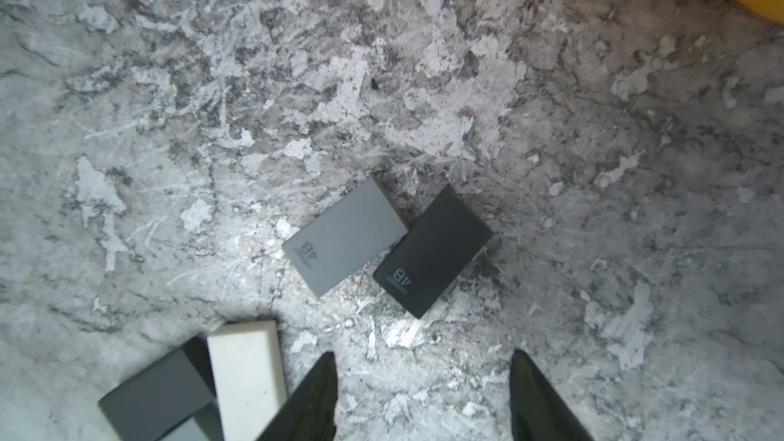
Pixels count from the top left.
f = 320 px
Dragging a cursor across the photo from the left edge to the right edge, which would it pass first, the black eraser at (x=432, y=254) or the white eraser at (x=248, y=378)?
The white eraser.
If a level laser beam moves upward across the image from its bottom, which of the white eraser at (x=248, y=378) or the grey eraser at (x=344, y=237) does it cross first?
The white eraser.
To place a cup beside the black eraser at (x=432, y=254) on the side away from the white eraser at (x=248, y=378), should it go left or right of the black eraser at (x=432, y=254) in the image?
Right.
